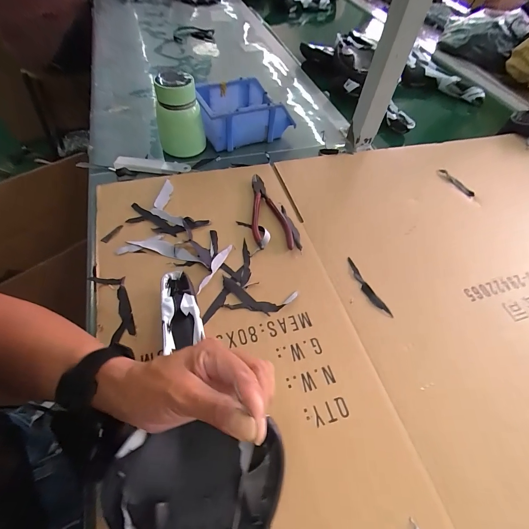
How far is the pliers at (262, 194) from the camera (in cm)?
45.2
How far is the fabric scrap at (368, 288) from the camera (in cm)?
39.0
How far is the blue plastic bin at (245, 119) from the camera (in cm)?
57.5
